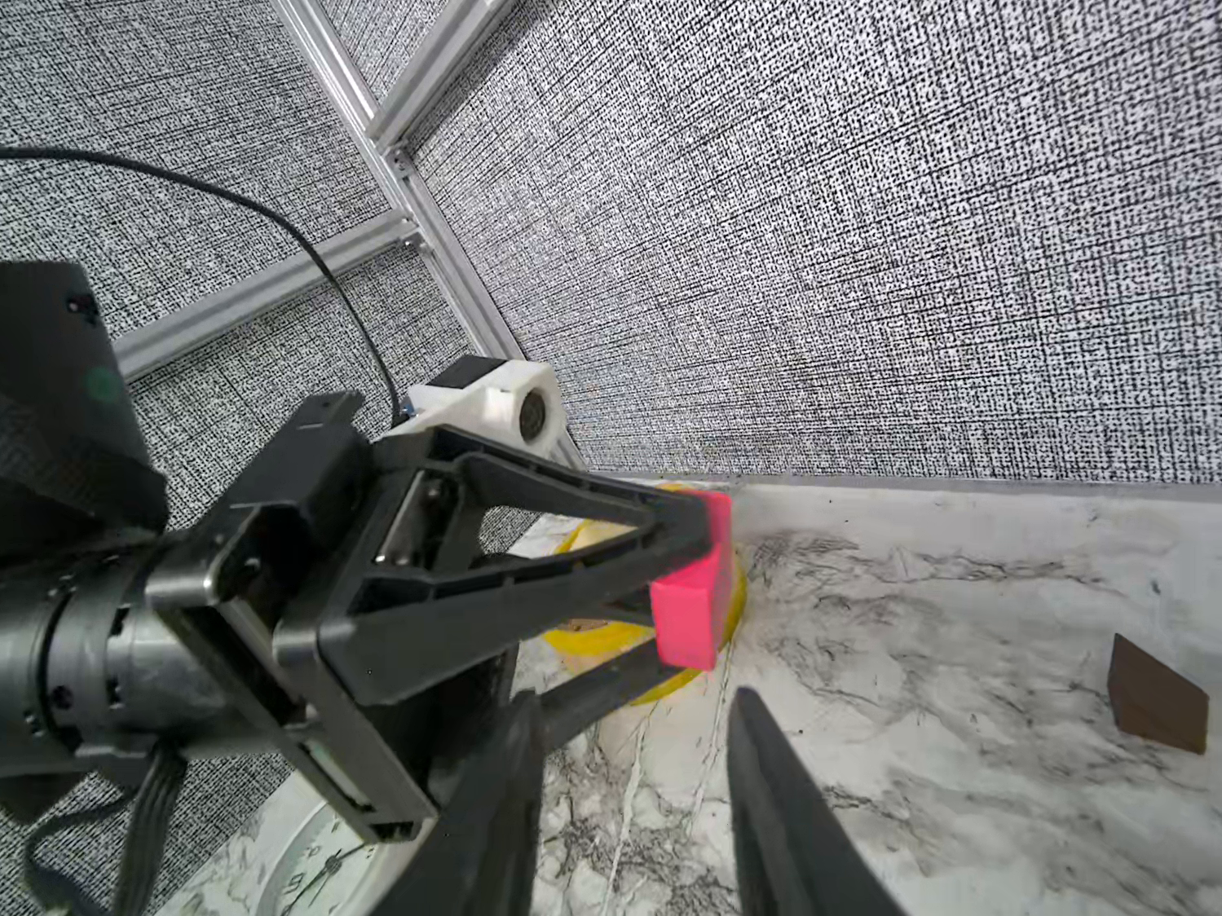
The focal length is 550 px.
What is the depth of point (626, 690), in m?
0.14
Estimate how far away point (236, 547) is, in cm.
10.4
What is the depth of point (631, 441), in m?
0.73
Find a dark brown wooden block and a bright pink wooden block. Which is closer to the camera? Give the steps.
Dark brown wooden block: pixel (1157, 694), depth ≈ 23.7 cm
Bright pink wooden block: pixel (690, 607), depth ≈ 12.5 cm
Depths: 12.5 < 23.7
Closer: bright pink wooden block
